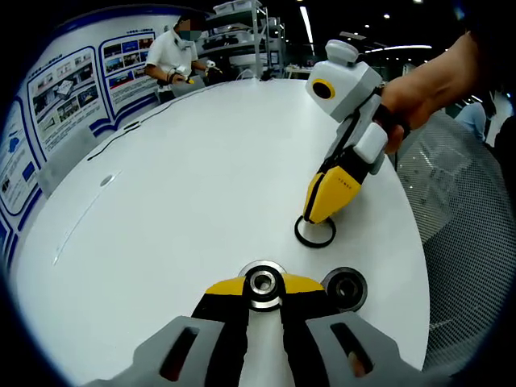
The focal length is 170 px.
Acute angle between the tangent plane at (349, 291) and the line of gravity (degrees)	89 deg
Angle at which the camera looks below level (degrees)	44 deg
